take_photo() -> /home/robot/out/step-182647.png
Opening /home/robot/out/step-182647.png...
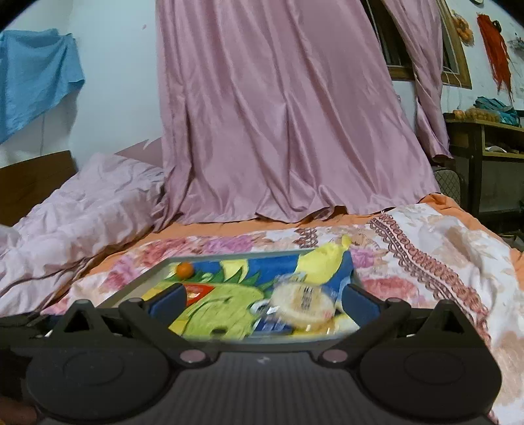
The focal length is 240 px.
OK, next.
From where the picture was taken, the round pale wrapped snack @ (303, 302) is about 26.0 cm away.
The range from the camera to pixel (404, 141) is 79.7 cm.
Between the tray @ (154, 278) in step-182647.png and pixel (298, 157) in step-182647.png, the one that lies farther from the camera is pixel (298, 157) in step-182647.png.
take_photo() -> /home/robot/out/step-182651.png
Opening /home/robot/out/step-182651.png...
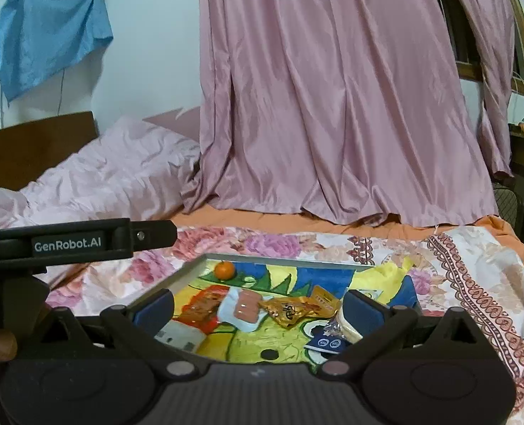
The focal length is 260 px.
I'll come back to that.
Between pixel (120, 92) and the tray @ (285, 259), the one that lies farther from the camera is pixel (120, 92).
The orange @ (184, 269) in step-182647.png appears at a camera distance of 43.9 cm.
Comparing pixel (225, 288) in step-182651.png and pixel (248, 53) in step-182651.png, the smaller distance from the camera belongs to pixel (225, 288) in step-182651.png.
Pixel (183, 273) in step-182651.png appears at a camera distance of 41.9 cm.
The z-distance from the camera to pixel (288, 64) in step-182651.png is 80.7 cm.
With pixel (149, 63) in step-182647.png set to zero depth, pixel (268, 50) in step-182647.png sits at -29.6 cm.
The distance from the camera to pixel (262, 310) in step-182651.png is 33.2 cm.
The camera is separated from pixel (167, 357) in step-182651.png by 5.7 cm.
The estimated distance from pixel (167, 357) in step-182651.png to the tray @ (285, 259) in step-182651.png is 39.5 cm.
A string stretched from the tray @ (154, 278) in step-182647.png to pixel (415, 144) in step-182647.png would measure 97.9 cm.
